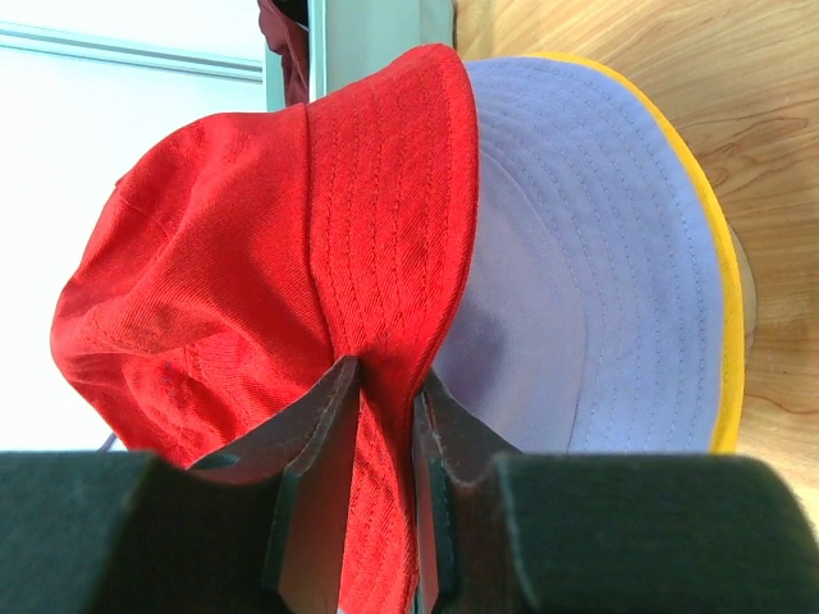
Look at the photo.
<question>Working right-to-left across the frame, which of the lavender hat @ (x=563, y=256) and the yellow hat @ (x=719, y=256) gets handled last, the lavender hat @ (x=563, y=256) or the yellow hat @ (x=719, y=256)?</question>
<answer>The lavender hat.</answer>
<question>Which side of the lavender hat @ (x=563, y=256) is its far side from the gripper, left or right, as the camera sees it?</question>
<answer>Right.</answer>
